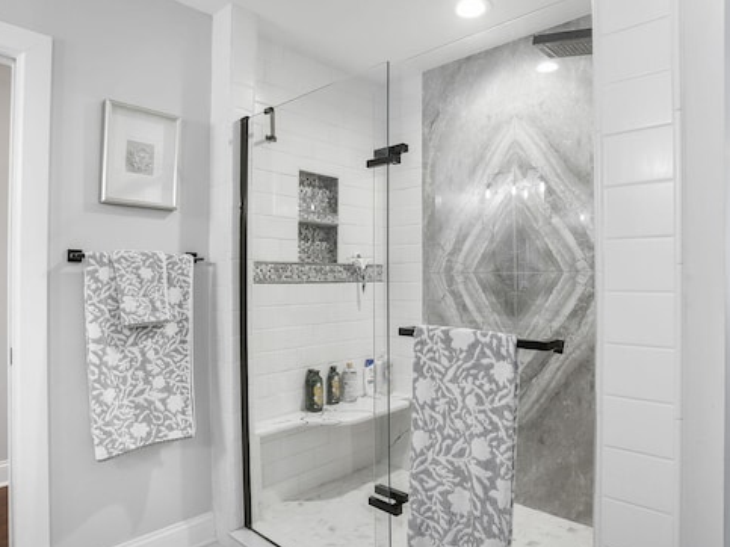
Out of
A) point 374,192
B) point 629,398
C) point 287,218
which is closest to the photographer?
point 629,398

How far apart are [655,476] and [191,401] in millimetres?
1748

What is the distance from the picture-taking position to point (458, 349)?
1360 mm

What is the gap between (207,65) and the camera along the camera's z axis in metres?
2.33

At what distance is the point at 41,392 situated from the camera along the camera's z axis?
6.07 feet

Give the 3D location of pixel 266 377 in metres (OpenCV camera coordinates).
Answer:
(-0.42, 0.44, 2.13)

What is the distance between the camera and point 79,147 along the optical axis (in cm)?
196

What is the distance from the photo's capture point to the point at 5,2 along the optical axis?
179 cm

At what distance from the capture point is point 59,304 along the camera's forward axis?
1.92m

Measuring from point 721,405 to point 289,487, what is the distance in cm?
163

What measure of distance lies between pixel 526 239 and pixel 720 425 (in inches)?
23.6

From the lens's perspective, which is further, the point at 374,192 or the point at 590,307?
the point at 374,192

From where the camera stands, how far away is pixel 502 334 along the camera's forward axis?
4.25ft

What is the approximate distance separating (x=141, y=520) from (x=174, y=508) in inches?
5.5

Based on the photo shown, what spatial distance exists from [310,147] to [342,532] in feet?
4.92

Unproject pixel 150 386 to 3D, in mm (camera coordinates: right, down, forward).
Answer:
(-856, 451, 2017)

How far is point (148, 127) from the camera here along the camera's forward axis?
2.12 metres

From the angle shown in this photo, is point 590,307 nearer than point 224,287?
Yes

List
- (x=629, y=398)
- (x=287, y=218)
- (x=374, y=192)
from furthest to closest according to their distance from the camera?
(x=287, y=218) > (x=374, y=192) > (x=629, y=398)

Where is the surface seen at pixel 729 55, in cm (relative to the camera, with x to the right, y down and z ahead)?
(79, -48, 102)

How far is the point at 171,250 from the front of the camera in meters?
2.21

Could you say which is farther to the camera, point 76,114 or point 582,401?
point 76,114

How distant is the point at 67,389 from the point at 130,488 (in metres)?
0.50
